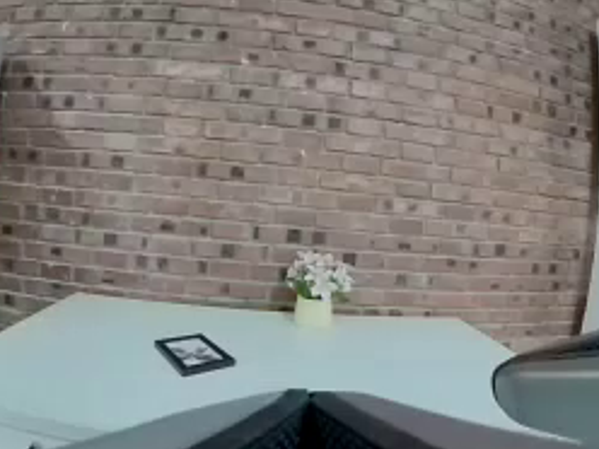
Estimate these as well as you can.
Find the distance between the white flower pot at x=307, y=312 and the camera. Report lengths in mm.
927 mm
